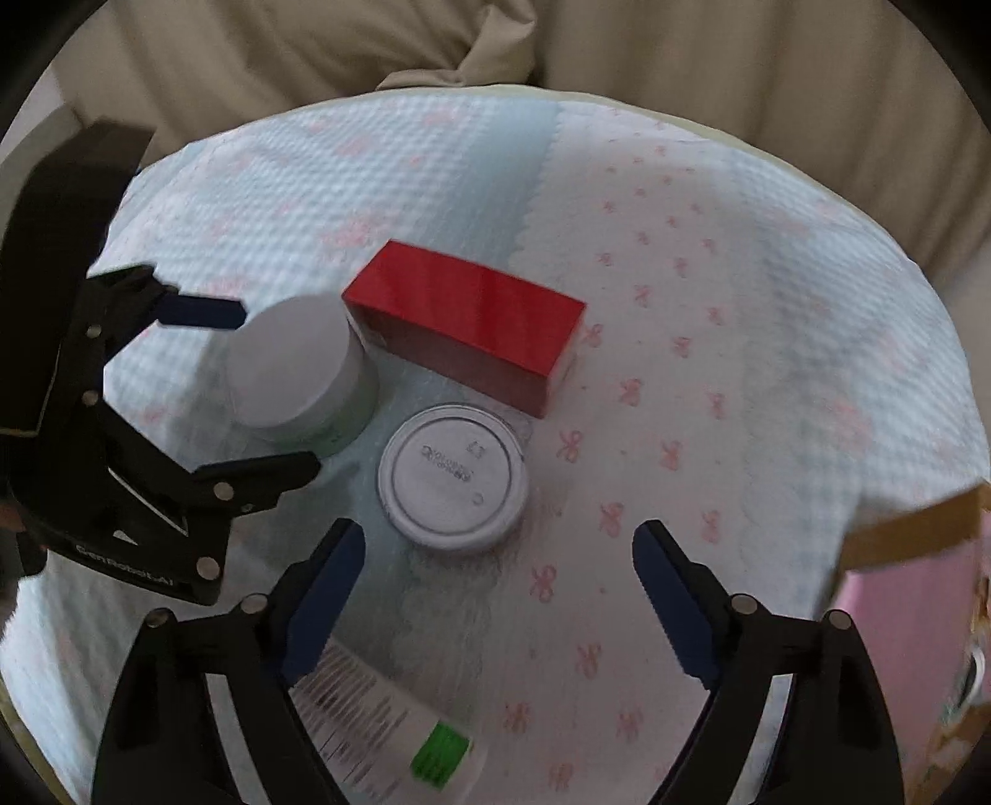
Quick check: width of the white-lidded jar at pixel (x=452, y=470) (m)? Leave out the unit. 0.052
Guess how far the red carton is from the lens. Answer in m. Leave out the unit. 0.148
